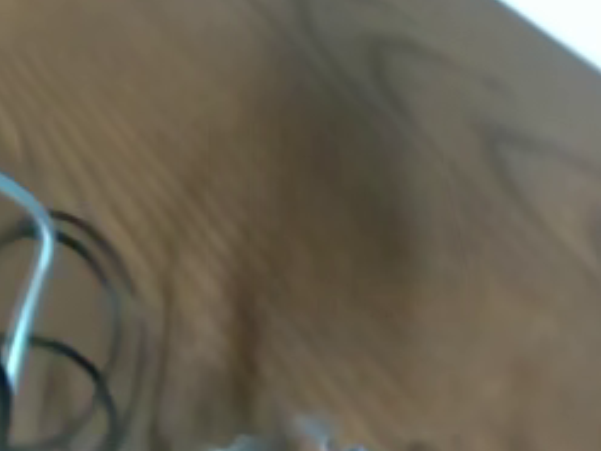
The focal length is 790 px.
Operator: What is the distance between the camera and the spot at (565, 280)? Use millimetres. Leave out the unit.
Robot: 493
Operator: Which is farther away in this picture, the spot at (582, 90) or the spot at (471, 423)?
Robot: spot at (582, 90)
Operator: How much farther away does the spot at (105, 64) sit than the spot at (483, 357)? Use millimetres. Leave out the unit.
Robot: 113
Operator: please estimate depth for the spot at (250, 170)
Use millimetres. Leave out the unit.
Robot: 533
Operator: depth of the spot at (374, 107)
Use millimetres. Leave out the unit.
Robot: 560
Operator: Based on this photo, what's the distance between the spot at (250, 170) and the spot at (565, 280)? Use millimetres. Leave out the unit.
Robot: 215
